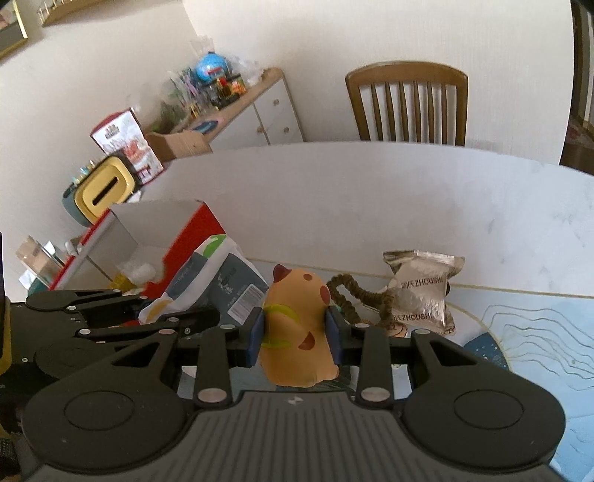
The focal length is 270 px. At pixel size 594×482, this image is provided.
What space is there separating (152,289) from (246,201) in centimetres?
27.2

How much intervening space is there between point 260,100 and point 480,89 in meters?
0.852

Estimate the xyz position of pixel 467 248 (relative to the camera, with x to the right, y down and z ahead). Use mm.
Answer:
(214, -1, 298)

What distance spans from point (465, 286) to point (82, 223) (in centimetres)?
86.0

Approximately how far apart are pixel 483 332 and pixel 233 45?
1318mm

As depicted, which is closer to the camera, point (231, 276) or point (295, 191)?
point (231, 276)

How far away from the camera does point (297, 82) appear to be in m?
1.045

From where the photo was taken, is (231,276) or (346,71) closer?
(231,276)

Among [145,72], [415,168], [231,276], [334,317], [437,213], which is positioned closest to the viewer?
[334,317]

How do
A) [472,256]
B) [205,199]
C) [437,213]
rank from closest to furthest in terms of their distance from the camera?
[472,256] < [437,213] < [205,199]

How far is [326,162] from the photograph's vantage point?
0.496 metres

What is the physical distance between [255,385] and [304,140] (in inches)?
47.83

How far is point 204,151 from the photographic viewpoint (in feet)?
2.364

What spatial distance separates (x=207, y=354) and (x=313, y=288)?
0.257 feet

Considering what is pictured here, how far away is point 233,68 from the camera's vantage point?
0.976 m

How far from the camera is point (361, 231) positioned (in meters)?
0.368

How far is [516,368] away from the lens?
192 millimetres

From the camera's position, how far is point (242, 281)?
22.9 cm

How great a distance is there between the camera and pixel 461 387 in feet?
0.175

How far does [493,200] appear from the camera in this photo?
32.8cm

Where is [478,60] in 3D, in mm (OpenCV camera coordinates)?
(674, -692, 676)

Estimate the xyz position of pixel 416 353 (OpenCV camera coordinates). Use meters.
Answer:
(0.039, 0.033, 0.078)

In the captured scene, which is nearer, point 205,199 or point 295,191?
point 295,191
